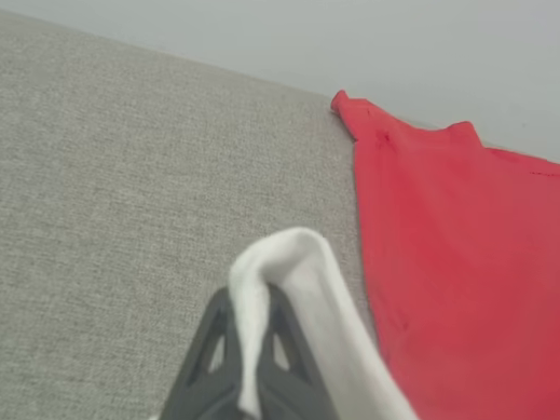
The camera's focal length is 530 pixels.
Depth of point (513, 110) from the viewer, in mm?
Maybe 598 millimetres.
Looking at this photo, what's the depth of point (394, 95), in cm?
Looks like 58.3 centimetres.
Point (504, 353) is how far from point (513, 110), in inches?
Around 17.7 inches.
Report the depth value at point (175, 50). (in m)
It's roughly 0.548 metres from the lens.
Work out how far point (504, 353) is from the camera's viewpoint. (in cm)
Looks like 21.4 centimetres.
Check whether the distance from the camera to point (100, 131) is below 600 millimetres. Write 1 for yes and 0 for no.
1
